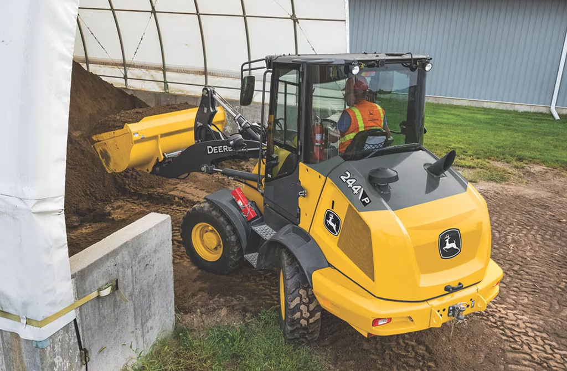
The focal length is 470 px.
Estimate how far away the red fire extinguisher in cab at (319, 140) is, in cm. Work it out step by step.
Opposite edges: (317, 118), (318, 161)
Physical size ≈ 34.4 cm
Size in the image = √((318 − 317)² + (161 − 118)²) = 43 px
Distance from the camera = focal length × physical size ÷ size in the image = 470 × 34.4 ÷ 43 = 376.0 cm
